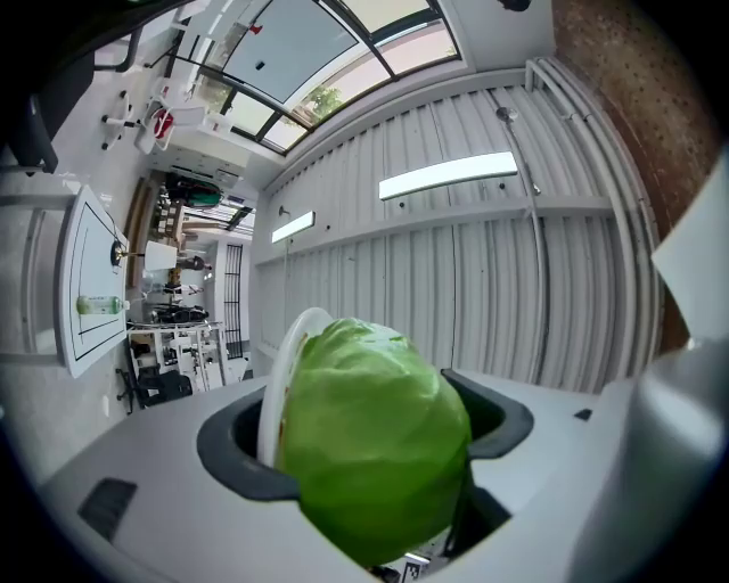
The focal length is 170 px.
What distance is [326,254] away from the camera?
2.46m

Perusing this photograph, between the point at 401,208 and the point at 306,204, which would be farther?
the point at 306,204

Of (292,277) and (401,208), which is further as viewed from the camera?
(292,277)

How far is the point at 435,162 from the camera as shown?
5.088 ft

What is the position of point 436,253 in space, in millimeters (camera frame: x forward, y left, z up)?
(1582, -673, 366)

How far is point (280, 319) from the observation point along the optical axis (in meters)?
3.22

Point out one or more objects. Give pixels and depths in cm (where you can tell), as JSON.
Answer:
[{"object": "cabbage", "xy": [370, 438], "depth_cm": 6.4}, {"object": "plate", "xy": [279, 387]}]

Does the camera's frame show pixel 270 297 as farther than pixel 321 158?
Yes

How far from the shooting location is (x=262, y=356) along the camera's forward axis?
3.70 meters

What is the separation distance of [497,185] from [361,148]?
196.5 cm

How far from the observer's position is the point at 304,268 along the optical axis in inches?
108.87

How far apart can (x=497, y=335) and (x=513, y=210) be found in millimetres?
1043

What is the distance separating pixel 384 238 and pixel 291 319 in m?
2.24

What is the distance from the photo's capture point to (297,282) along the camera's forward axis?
2874mm

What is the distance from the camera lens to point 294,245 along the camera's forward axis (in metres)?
2.80

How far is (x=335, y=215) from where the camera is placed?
2.38m

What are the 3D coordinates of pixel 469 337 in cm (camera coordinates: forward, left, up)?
(139.1, -92.3, -42.1)

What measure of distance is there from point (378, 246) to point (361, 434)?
1.99 m
